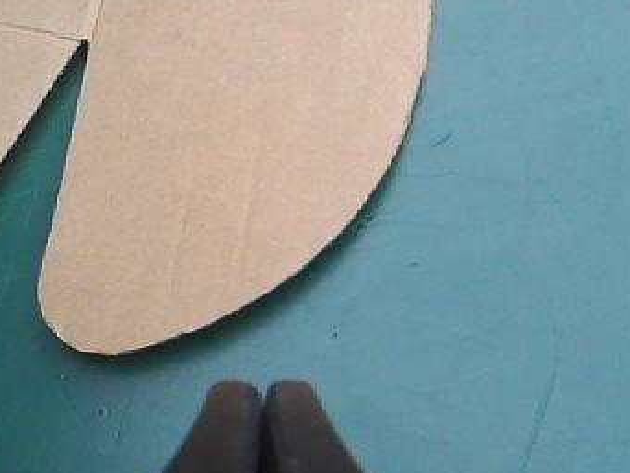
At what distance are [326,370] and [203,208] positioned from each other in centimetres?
5.6

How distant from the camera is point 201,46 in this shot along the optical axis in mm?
263

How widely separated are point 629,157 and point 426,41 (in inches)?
2.50

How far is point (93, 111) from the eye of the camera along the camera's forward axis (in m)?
0.257

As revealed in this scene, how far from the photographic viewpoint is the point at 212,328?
232mm

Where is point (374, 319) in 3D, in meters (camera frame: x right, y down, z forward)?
(0.015, 0.021, 0.233)

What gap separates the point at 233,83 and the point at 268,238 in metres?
0.049

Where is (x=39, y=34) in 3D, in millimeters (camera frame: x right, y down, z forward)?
(-80, -59, 258)

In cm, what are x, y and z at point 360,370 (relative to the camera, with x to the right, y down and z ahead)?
(1.1, 3.3, 22.8)

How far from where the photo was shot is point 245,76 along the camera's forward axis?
10.23 inches

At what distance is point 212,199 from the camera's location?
9.71 inches

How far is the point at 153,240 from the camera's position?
0.243 meters

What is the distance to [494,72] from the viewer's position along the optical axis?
26.1 centimetres

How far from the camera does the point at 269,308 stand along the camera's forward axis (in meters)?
0.233

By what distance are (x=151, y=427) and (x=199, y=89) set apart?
0.317 feet

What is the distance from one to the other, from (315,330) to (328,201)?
36 mm

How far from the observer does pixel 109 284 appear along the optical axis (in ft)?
0.786

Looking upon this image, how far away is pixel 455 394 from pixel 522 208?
53mm
